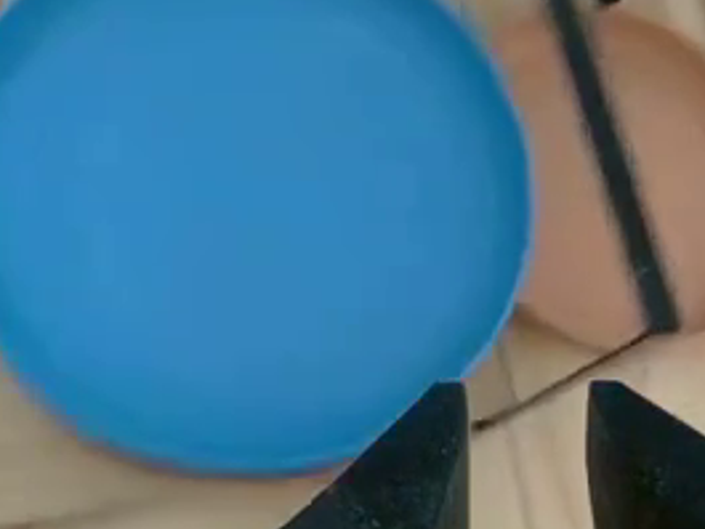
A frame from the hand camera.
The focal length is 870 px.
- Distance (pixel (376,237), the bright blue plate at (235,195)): 5.2 centimeters.
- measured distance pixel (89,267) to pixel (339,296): 8.4 centimeters.
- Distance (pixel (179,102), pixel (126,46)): 2.7 centimeters.
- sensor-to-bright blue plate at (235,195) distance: 31.6 centimeters.
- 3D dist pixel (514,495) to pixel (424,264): 12.8 centimeters.
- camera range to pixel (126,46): 32.0 centimeters.
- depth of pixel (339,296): 31.1 centimeters.
